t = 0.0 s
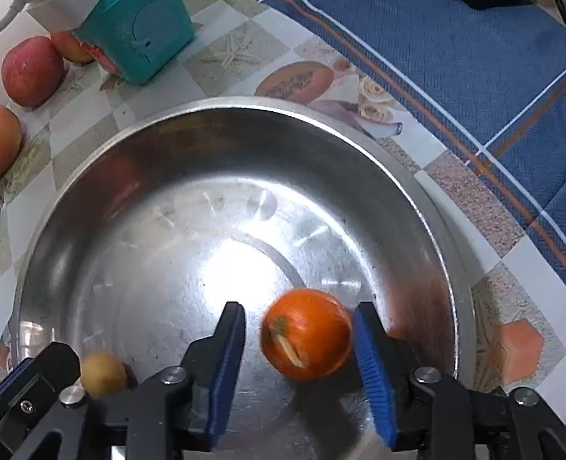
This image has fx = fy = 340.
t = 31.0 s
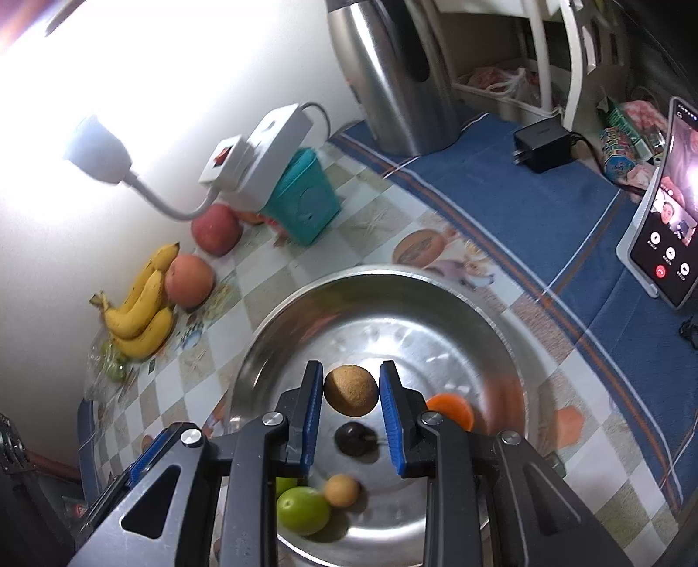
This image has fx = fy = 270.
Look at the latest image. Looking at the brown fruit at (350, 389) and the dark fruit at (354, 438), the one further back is the dark fruit.
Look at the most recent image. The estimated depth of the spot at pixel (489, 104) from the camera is 12 in.
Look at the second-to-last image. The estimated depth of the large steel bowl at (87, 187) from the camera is 7 in.
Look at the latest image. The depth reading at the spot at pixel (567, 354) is 6 in.
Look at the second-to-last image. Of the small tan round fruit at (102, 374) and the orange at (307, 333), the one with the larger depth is the small tan round fruit.
